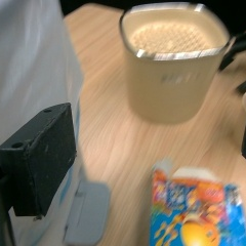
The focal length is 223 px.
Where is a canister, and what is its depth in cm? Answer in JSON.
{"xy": [172, 61], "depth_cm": 26.3}
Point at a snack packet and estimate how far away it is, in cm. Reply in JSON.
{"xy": [198, 210], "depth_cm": 24.8}
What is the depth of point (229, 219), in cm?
24.5
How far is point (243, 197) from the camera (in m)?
0.284
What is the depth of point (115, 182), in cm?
29.5
